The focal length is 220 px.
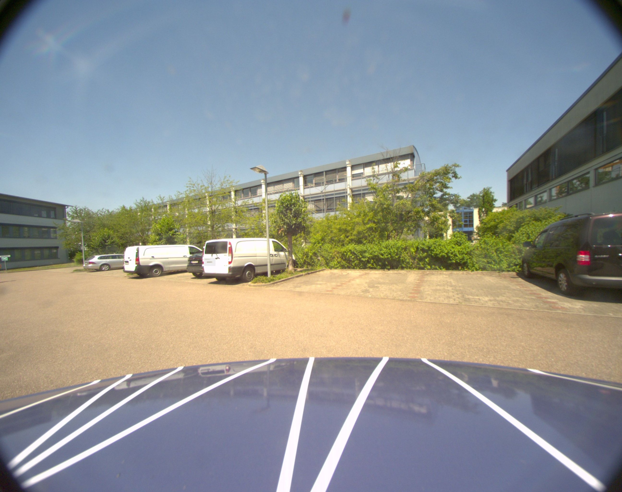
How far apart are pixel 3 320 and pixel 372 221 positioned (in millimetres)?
13890

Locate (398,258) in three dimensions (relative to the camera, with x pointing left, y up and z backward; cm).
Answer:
(-405, -45, -1027)

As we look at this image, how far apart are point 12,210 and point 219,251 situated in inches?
1694

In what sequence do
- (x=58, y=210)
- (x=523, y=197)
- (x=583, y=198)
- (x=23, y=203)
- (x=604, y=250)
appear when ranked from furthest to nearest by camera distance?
(x=58, y=210) → (x=23, y=203) → (x=523, y=197) → (x=583, y=198) → (x=604, y=250)

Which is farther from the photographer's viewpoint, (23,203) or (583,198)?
(23,203)

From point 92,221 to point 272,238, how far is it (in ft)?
104

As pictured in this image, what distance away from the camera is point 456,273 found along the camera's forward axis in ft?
30.8

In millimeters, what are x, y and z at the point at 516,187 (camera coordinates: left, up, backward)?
(-23375, 6942, -25044)

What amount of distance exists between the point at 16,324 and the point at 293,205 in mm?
8839

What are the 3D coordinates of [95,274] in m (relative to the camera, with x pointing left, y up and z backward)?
(17.46, -2.10, -17.60)

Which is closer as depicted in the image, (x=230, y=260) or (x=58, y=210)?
(x=230, y=260)

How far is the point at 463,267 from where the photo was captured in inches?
371

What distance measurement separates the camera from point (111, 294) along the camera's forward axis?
8996 millimetres

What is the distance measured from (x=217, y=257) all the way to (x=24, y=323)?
5045mm

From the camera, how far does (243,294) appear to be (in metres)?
7.61

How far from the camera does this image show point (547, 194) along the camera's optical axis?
1717 cm

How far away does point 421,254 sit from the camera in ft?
33.2

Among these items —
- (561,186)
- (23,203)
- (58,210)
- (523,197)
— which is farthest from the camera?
(58,210)

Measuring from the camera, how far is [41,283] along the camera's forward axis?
13.9m

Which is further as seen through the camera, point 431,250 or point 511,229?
point 511,229

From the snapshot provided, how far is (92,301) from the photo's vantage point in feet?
25.7

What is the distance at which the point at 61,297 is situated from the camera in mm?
8938

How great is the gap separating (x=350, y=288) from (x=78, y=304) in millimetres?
9398
